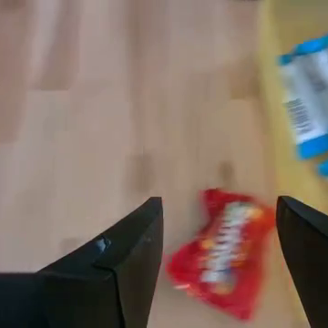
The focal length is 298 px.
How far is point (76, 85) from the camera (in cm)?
25.9
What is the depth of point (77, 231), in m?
0.22
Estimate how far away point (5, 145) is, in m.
0.24
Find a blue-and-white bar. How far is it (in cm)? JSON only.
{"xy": [319, 90], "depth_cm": 24.5}
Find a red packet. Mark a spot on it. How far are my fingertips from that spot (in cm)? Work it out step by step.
Where the fingertips would meet: pixel (228, 212), depth ~ 10.9 cm
Red packet: pixel (219, 252), depth ~ 20.4 cm
Ahead = object depth - fingertip depth = 20.4 - 10.9 = 9.5 cm
Right of the fingertips ~ 0.3 cm
Down from the fingertips ~ 4.4 cm
Straight-line distance = sqrt(ahead**2 + right**2 + down**2) = sqrt(9.5**2 + 0.3**2 + 4.4**2) = 10.5 cm
